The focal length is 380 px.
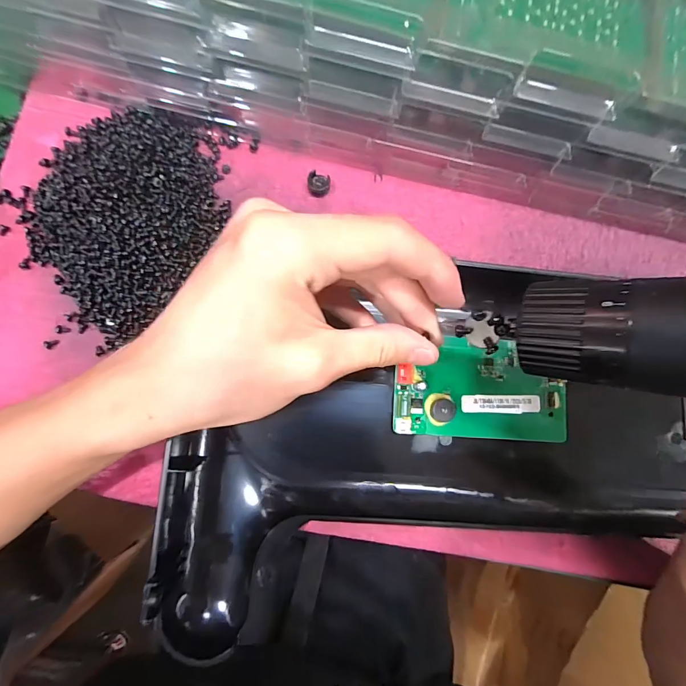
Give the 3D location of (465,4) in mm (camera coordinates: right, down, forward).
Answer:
(61, -168, 189)

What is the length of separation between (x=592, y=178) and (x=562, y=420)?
5.92 inches

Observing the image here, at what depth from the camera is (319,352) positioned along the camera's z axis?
142 millimetres

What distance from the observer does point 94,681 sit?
23.9 centimetres

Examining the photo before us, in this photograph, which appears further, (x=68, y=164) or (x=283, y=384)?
(x=68, y=164)

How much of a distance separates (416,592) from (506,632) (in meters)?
0.492

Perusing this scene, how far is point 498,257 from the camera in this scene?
0.252m

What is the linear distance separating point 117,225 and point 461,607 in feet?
3.159

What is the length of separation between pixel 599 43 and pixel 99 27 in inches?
9.84

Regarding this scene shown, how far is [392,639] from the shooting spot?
1.158 feet

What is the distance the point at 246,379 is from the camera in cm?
13.4

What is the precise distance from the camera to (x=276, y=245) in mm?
116

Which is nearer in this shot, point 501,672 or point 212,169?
point 212,169

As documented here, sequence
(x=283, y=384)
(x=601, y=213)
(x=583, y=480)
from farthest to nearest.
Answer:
(x=583, y=480) > (x=601, y=213) > (x=283, y=384)

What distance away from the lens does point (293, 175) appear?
245 mm

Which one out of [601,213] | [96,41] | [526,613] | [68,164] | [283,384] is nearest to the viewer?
[283,384]

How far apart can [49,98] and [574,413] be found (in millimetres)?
421

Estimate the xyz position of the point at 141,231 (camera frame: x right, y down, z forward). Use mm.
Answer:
(-113, -63, 215)

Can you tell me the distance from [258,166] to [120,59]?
0.085 meters

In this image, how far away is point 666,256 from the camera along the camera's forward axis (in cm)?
26.4

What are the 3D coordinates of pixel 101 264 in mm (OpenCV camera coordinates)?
(-134, -44, 212)

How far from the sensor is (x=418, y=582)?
41.1 centimetres

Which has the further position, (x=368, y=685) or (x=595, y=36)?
(x=368, y=685)
